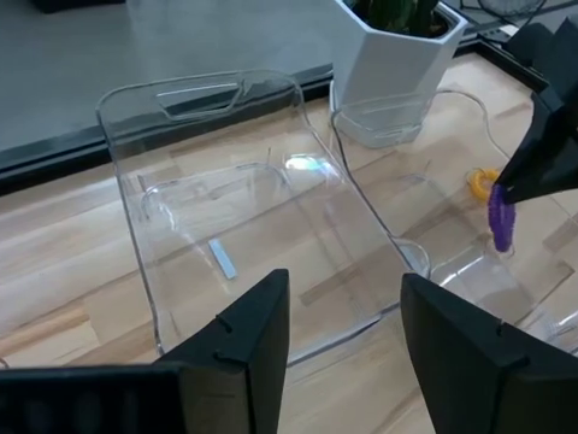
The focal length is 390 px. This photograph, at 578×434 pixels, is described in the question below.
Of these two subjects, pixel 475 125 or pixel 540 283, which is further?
pixel 475 125

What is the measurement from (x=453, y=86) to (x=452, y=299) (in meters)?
0.595

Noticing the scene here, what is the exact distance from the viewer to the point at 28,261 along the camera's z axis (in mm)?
332

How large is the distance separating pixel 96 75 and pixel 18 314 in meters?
1.987

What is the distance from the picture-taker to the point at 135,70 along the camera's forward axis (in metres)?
2.049

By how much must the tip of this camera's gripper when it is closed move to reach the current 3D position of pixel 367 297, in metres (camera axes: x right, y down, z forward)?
(0.054, 0.052, 0.238)

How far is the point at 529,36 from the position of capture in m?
0.279

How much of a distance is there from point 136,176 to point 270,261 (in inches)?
6.40

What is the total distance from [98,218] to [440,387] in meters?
0.352

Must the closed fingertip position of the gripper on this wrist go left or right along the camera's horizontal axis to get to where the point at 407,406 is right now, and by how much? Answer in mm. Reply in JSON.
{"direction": "right", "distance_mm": 73}

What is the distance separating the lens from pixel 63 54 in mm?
2046

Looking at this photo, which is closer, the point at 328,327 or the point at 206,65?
the point at 328,327

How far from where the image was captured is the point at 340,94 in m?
0.458

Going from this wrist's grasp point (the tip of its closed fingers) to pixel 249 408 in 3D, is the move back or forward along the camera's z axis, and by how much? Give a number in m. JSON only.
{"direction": "back", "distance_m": 0.045}

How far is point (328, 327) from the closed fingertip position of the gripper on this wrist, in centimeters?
22.9

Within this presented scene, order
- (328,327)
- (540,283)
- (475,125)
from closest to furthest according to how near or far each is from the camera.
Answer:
(328,327) → (540,283) → (475,125)

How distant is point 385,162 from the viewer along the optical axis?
1.517ft

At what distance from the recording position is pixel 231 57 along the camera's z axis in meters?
2.245

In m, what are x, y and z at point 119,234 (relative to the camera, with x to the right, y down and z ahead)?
(-0.150, 0.016, 0.358)

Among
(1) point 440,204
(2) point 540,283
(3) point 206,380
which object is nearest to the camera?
(3) point 206,380

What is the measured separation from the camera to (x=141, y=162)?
1.345ft

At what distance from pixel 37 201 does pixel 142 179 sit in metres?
0.091

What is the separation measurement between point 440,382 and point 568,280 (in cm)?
39.7

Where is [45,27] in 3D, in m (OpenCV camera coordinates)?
(-1.303, -1.017, 2.173)

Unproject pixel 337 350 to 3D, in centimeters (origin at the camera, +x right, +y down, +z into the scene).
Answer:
(4.0, 10.8, 31.3)

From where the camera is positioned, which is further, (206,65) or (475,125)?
(206,65)

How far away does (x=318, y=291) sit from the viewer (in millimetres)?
346
